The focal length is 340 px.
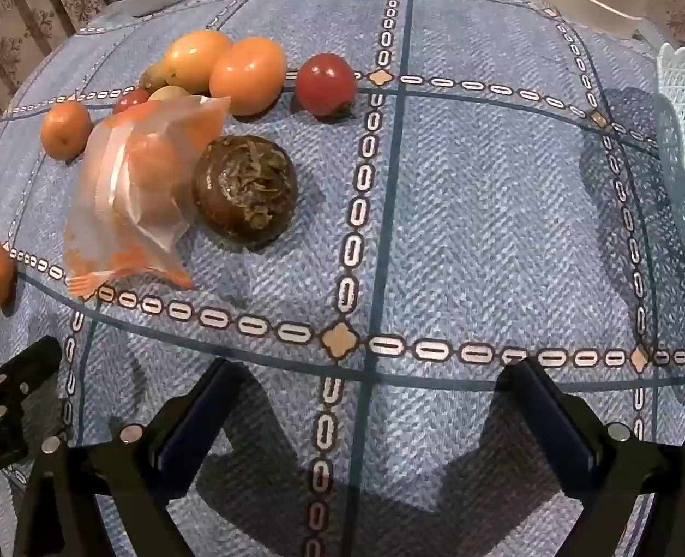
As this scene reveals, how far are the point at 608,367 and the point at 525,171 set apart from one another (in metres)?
0.086

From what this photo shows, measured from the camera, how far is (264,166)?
11.0 cm

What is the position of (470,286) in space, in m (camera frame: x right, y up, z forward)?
(0.043, -0.003, 0.107)

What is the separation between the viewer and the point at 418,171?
12.4cm

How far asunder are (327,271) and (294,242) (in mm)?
17

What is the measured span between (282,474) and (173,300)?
0.074 m

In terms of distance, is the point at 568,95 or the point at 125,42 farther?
the point at 125,42

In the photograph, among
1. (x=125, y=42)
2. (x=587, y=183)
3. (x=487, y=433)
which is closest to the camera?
(x=487, y=433)

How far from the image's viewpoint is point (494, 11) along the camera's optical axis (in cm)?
16.0

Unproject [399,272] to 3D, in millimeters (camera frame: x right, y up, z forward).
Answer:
(19, 2, 112)

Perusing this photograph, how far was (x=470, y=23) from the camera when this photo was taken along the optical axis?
15.4cm

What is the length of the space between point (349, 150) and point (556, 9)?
24.7 centimetres

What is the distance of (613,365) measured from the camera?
9.1 centimetres

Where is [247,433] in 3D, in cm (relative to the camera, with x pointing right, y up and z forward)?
(-3.2, -5.1, 9.9)

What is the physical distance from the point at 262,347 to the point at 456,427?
68 millimetres

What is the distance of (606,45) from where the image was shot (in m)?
0.148

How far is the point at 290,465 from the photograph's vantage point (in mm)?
95

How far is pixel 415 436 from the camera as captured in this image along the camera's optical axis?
0.308 feet

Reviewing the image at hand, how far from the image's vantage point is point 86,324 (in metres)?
0.118

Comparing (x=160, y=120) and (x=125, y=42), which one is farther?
(x=125, y=42)

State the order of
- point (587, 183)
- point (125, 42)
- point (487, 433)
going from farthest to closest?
point (125, 42) > point (587, 183) > point (487, 433)

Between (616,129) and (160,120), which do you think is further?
(616,129)

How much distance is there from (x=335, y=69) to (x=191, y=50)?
8.0cm
